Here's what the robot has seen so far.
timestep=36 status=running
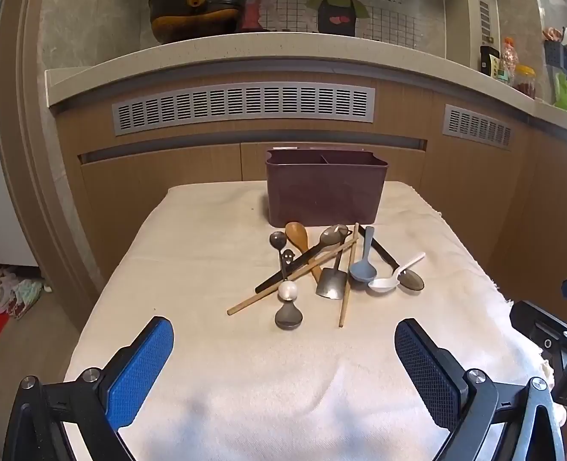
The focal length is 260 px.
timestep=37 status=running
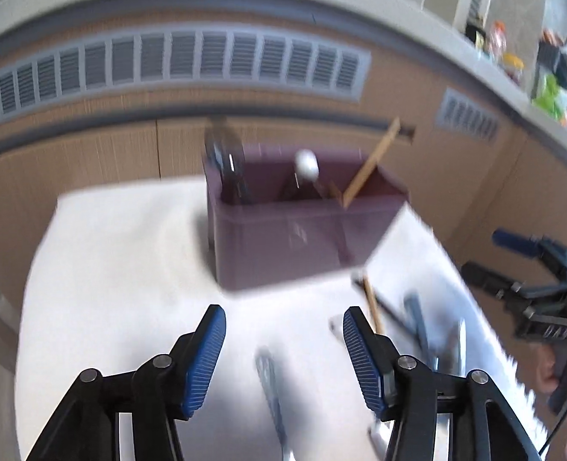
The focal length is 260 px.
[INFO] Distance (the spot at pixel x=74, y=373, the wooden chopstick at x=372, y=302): 30.0 cm
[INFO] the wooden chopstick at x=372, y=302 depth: 26.2 cm
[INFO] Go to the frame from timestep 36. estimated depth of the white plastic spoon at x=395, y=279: 29.8 cm
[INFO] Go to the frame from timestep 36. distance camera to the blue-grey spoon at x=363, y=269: 31.0 cm
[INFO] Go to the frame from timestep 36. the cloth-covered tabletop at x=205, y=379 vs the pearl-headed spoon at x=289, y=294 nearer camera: The cloth-covered tabletop
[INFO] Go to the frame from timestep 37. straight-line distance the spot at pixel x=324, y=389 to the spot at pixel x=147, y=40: 40.6 cm
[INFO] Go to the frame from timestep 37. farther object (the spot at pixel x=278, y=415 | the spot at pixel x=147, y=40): The spot at pixel x=147, y=40
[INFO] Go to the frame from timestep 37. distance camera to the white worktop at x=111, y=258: 24.0 cm
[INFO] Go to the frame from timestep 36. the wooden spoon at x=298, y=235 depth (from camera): 38.0 cm
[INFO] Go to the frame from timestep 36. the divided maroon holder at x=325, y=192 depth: 38.5 cm
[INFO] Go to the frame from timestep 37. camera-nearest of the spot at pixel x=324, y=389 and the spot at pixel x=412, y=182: The spot at pixel x=324, y=389
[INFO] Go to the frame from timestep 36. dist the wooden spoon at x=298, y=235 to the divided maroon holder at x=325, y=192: 7.5 cm
